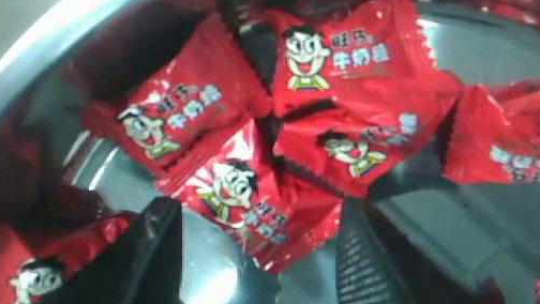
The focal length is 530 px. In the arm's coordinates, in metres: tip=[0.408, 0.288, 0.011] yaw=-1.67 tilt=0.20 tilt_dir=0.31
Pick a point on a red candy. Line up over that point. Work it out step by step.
Red candy: at (522, 132)
Going straight down, the gripper lands at: (264, 223)
Error right in the picture ≈ 0.058 m
Error up in the picture ≈ 0.025 m
Picture right, in the arm's axes = (cos(yaw), sin(yaw)) = (cos(-1.67), sin(-1.67)) = (-0.099, -0.995)
Picture up, in the arm's axes = (-sin(yaw), cos(yaw)) = (0.995, -0.099)
Move = error right × picture right + error up × picture up = 0.058 × (-0.099, -0.995) + 0.025 × (0.995, -0.099) = (0.019, -0.060) m
New position = tip + move = (0.408, 0.288) + (0.019, -0.060) = (0.427, 0.228) m
Length of the move = √(0.019² + (-0.060)²) = 0.063 m
Lined up to begin with (within 0.02 m)? 0.063 ≥ 0.02, so no
